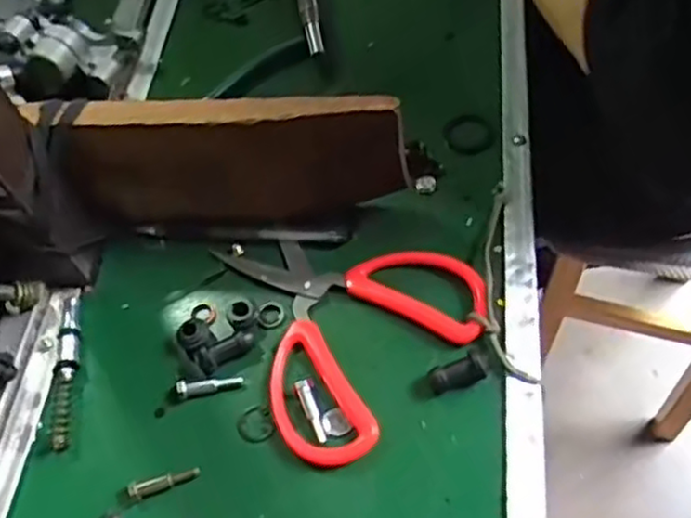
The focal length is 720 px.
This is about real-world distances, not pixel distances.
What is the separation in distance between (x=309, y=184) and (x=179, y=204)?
81mm

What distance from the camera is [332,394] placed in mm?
385

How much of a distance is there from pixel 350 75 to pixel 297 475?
0.289m

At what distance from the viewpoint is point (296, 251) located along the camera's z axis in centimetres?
43.5

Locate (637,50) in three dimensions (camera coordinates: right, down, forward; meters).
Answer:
(0.149, -0.107, 0.363)

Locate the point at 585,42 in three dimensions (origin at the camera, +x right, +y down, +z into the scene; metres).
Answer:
(0.129, -0.117, 0.383)

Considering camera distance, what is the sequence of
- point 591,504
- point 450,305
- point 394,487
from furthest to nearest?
point 591,504 → point 450,305 → point 394,487

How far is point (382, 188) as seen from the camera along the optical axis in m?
0.425

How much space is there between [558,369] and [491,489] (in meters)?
0.760

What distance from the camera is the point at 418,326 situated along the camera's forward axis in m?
0.403

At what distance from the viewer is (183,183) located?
0.425 metres

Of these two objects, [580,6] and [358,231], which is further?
[358,231]

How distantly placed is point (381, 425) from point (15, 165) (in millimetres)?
227

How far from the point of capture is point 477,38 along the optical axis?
517mm

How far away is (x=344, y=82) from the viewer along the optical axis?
20.63 inches

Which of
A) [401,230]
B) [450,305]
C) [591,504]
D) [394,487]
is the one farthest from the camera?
[591,504]

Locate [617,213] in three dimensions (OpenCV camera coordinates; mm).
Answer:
(206, -34, 539)

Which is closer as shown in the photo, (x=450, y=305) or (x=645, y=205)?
(x=450, y=305)

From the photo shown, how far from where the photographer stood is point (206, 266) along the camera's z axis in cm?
44.1

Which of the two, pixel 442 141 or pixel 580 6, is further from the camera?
pixel 442 141

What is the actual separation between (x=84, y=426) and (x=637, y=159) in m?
0.351

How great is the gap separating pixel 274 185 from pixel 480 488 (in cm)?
20.5

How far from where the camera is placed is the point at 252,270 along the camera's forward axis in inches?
17.08
